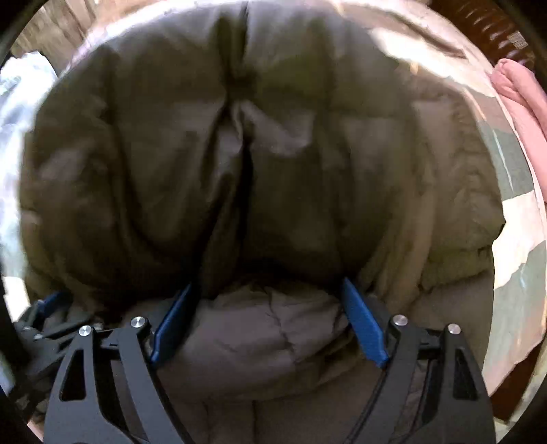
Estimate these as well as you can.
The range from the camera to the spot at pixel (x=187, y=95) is 7.8 cm.
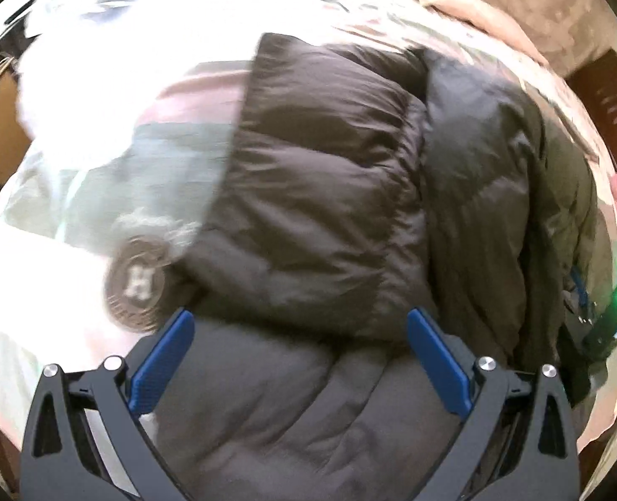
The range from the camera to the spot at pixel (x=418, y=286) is 14.6 cm.
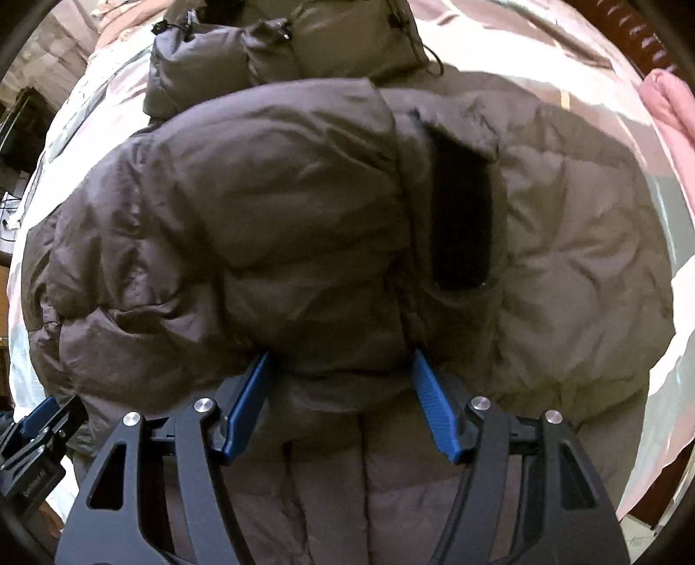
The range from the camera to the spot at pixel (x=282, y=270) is 8.8 cm.
